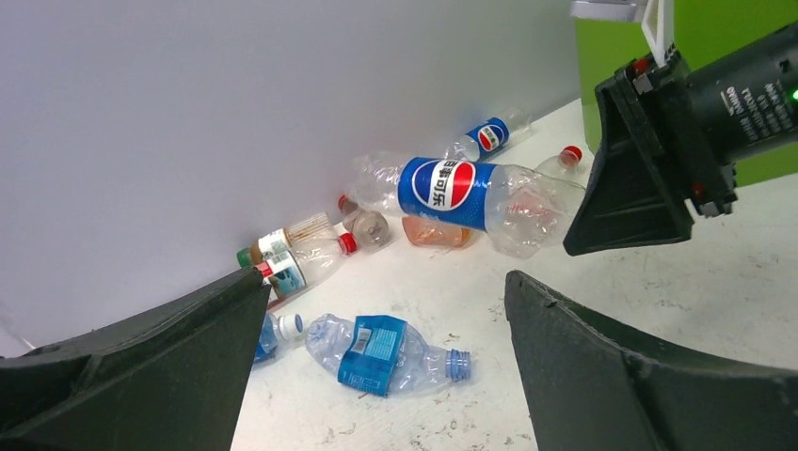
Is it a move to the right to line the TCP up with the bottle at pixel (427, 365)?

Yes

Left or right of the claw is the white cap at pixel (289, 323)?

left

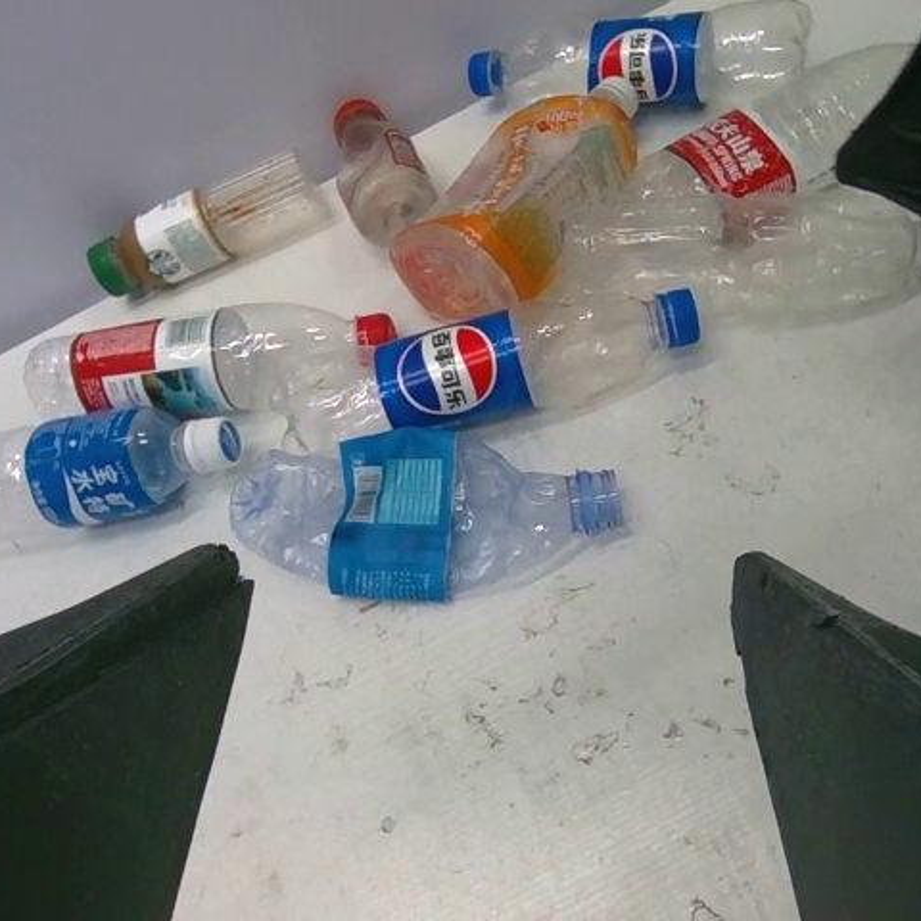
Is it a move to the right to line the TCP up with the bottle at pixel (83, 471)?

No

Left or right of the claw is the white cap at pixel (208, 442)?

left

